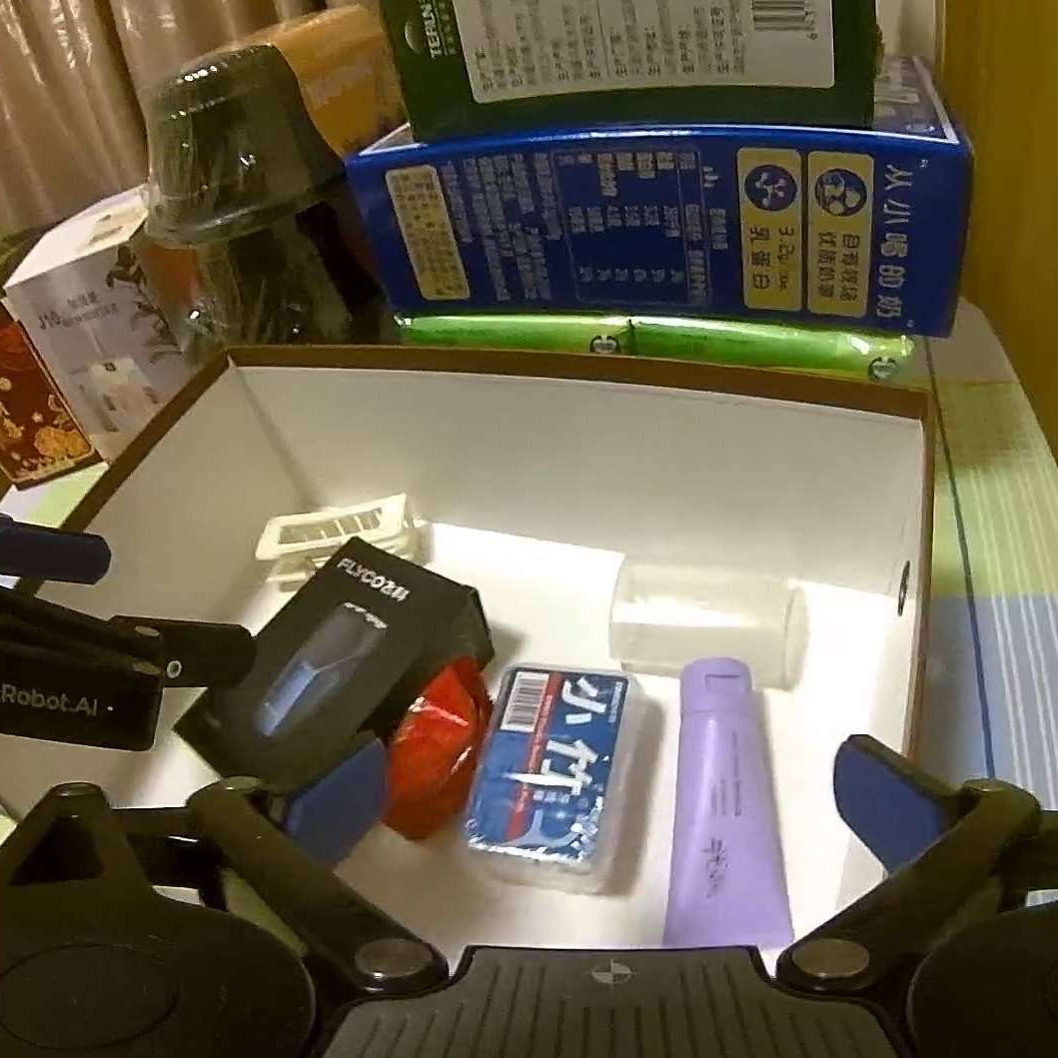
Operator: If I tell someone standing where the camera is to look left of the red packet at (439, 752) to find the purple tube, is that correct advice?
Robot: no
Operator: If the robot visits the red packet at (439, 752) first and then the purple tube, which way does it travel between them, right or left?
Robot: right
